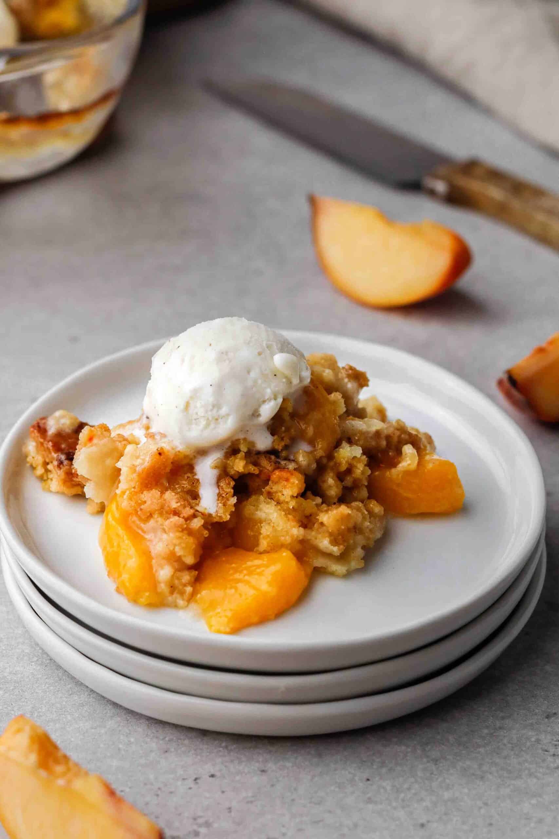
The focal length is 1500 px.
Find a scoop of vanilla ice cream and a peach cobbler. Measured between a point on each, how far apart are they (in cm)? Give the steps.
Scoop of vanilla ice cream: pixel (222, 382), depth ≈ 41.3 cm
Peach cobbler: pixel (243, 476), depth ≈ 42.3 cm
Difference across the image ≈ 2.6 cm
Depth difference = 42.3 − 41.3 = 1.0 cm
Straight-line distance = √(difference across the image² + depth difference²) = √(2.6² + 1.0²) = 2.8 cm
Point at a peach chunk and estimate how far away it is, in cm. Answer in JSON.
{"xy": [384, 254], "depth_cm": 60.2}
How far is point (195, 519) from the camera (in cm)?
40.6
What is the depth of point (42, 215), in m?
0.677
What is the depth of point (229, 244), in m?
0.660
